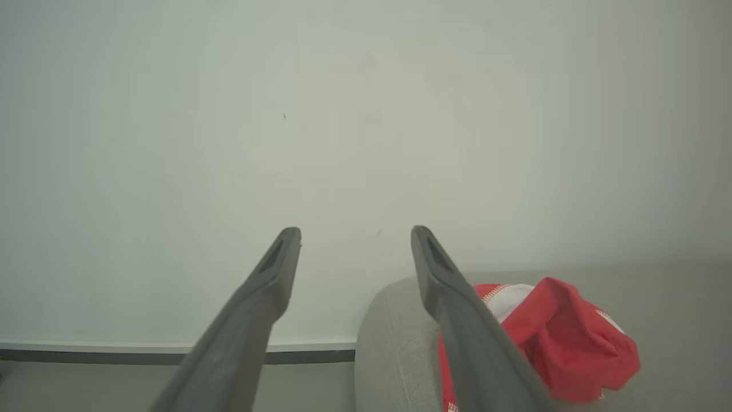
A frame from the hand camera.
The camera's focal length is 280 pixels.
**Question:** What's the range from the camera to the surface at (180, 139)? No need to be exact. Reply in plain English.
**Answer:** Maybe 49 centimeters.

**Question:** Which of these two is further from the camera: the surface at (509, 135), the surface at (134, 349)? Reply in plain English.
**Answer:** The surface at (134, 349), by depth.

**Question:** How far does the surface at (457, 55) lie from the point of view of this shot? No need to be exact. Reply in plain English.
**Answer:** Depth: 47 centimeters.

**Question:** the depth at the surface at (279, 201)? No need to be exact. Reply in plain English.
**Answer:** Looks like 54 centimeters.

